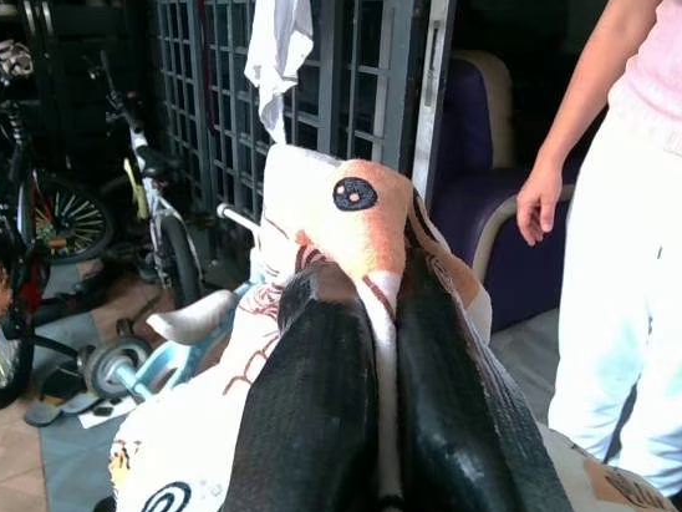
[request] What's the additional depth of the animal-print cloth located at x=339, y=218 compared with point x=393, y=440? A rough figure will do.
[reply] 21 mm
[request] What distance separates the animal-print cloth located at x=339, y=218 from point x=178, y=364? A rough figure will do.
[reply] 1180 mm
[request] Along the viewing direction, how far away is point x=599, y=396? A rough figure will do.
[reply] 912 mm
[request] How far does point x=0, y=156 lie from the point of view of this shot? A rough figure will do.
[reply] 1331 mm
